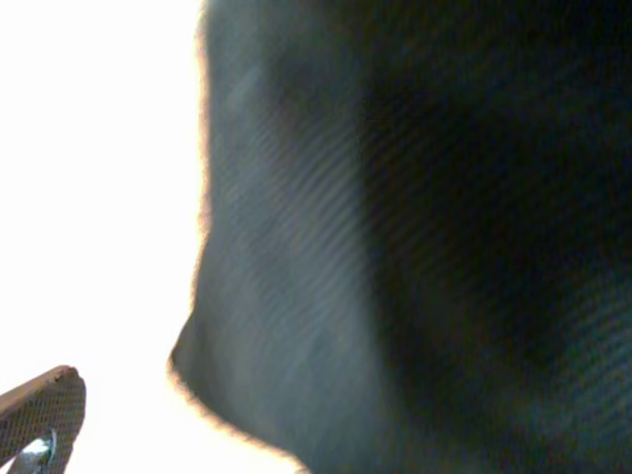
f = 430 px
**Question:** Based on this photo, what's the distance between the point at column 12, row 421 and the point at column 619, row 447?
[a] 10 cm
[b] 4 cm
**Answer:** a

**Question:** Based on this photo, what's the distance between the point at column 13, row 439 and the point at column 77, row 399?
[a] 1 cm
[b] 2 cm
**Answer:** b

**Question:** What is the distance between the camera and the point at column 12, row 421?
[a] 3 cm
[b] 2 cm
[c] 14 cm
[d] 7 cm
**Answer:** d

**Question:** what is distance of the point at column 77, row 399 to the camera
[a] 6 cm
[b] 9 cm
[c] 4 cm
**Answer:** b

